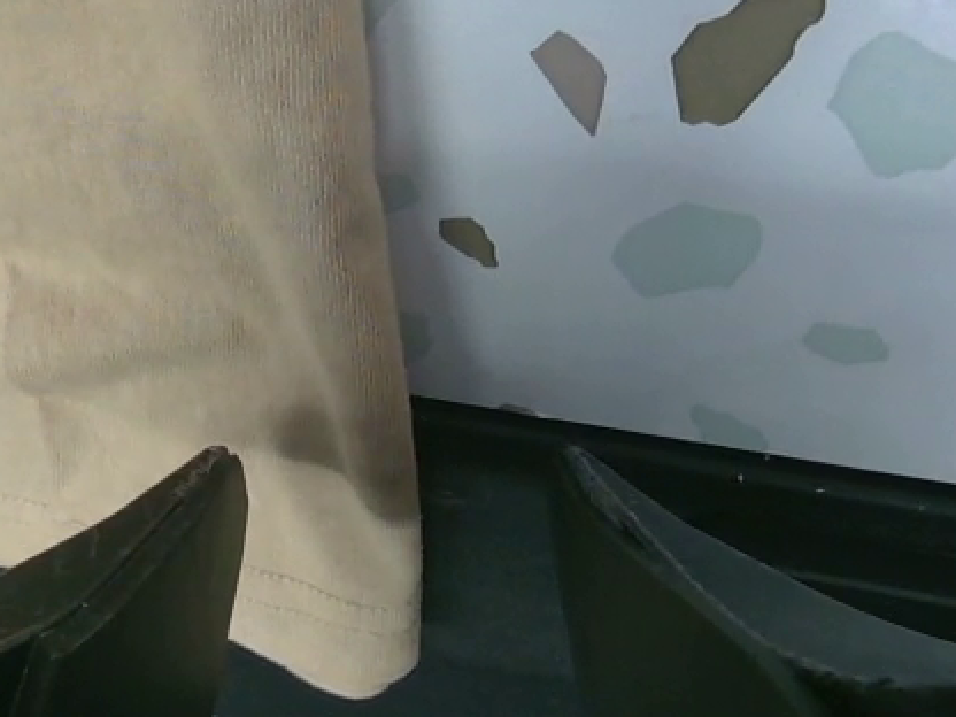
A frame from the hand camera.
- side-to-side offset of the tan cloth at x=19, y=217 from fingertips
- 6.2cm left
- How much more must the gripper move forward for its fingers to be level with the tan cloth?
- 3.2cm
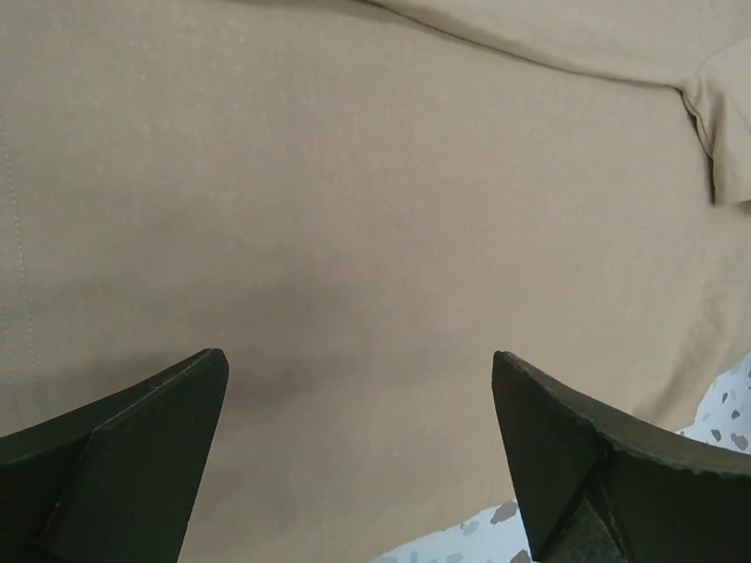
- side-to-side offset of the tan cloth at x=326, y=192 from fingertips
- 1.7cm left
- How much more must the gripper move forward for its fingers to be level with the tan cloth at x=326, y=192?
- 8.8cm
